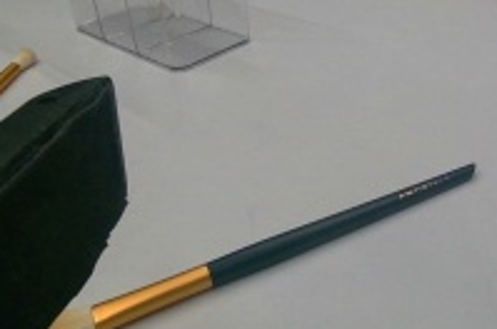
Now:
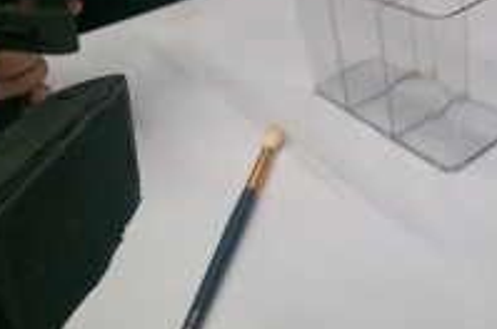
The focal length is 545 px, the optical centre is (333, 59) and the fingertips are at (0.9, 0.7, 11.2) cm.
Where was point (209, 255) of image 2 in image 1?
out of view
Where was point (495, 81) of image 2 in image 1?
[232, 14]
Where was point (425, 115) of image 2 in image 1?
[169, 38]
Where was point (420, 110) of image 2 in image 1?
[165, 35]
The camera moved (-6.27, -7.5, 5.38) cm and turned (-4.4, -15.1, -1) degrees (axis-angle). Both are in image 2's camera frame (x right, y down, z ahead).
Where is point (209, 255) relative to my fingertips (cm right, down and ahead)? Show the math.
Same point in image 1: out of view, so can't triangulate
Depth: about 24.7 cm
Right of the camera = (x - centre x) * depth / focal length = (209 - 333) * 24.7 / 545 = -5.6 cm
Down from the camera = (y - centre y) * depth / focal length = (255 - 59) * 24.7 / 545 = 8.9 cm
From the fingertips = (right, down, depth) - fingertips = (-5.6, 8.9, 24.7) - (0.9, 0.7, 11.2) = (-6.5, 8.2, 13.5) cm
Between the fingers? no
